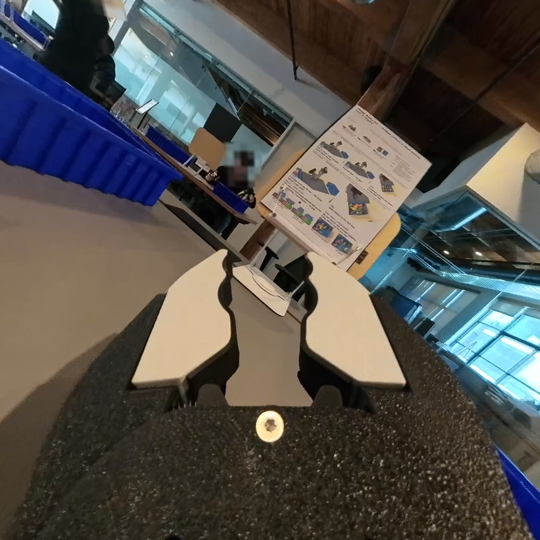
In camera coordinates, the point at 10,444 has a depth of 10.7 centimetres.
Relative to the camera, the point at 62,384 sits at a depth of 13.9 centimetres.
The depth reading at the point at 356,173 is 60.3 centimetres.
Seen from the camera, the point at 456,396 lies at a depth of 5.8 centimetres.
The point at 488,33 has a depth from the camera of 207.4 centimetres.
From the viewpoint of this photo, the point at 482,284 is 455.5 centimetres away.
